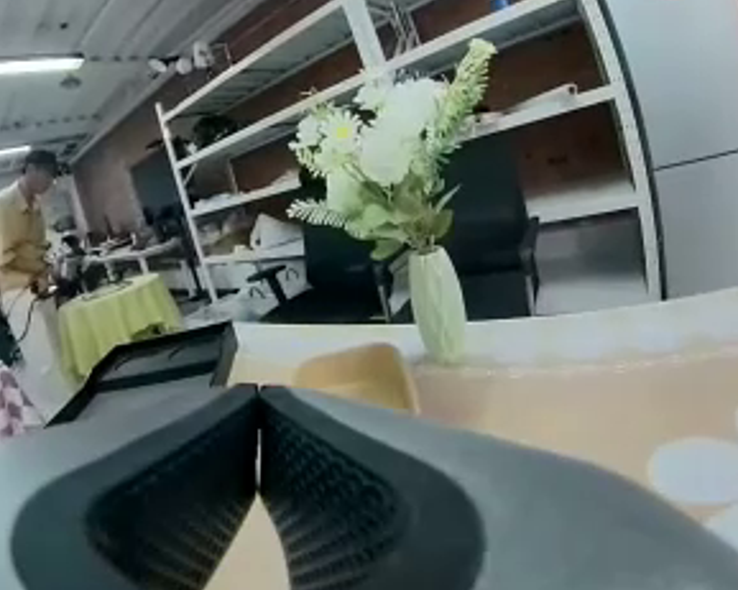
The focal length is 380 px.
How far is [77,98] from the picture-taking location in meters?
3.396

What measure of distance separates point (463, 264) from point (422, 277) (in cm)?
122.9

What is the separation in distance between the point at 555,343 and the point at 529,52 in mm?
2052

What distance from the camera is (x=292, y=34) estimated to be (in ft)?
5.791

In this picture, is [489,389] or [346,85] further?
[346,85]

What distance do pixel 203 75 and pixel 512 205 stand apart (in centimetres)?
252.3

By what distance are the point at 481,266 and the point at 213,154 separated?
2046mm

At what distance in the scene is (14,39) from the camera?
5.771ft

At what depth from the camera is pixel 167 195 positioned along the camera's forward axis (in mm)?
3243

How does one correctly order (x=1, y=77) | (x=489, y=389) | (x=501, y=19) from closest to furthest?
(x=489, y=389), (x=501, y=19), (x=1, y=77)

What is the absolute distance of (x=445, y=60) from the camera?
5.977 feet

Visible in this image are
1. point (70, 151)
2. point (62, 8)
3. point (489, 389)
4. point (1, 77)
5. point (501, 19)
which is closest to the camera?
point (489, 389)

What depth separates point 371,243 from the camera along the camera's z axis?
1.757 m

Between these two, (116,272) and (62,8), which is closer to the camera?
(62,8)

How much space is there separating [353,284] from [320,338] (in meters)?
1.278

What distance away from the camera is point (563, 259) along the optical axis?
2.206 meters

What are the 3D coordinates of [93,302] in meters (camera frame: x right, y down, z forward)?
(-1.319, 0.100, 1.591)

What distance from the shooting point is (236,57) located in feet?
8.899

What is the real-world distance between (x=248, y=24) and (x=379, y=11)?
136.6cm

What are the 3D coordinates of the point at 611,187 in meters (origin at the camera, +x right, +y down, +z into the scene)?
(1.092, -0.413, 1.618)

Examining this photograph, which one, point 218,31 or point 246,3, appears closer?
point 246,3

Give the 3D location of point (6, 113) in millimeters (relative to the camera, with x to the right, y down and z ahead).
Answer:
(-4201, -1949, 2867)

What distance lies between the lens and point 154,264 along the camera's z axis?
415.5 centimetres
